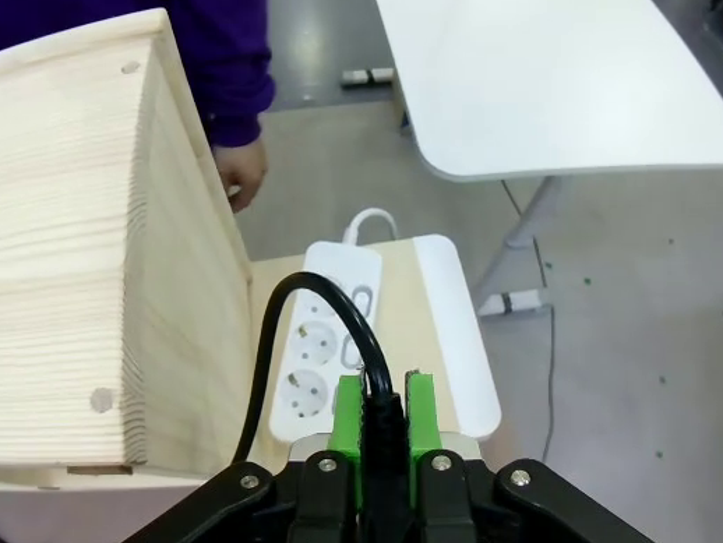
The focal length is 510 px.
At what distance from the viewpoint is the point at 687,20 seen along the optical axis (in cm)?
219.0

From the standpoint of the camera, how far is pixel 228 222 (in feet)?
1.20

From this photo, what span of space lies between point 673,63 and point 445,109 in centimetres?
47.8

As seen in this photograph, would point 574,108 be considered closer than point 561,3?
Yes

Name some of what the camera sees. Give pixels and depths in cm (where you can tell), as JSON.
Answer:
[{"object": "white power strip", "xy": [320, 349], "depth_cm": 40.6}, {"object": "cable", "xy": [345, 320]}, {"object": "white table", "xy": [554, 49], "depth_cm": 71.3}]

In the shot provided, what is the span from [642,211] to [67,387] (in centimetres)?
186.1

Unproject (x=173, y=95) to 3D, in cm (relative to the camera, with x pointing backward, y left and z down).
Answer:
(-23.6, 9.6, -9.0)

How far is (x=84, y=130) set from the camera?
18.0 cm

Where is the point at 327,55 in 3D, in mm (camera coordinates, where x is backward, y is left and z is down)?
(-1863, 137, -848)

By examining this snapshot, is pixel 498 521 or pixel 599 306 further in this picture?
pixel 599 306

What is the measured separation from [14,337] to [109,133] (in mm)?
87

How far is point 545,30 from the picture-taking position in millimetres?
733

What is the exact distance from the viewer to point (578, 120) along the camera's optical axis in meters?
0.65

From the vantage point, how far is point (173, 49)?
0.22 meters

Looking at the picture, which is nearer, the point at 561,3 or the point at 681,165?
the point at 681,165

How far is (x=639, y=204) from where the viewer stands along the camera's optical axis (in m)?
1.63

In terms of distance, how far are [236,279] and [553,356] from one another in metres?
1.21

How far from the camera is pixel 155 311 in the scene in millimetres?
182
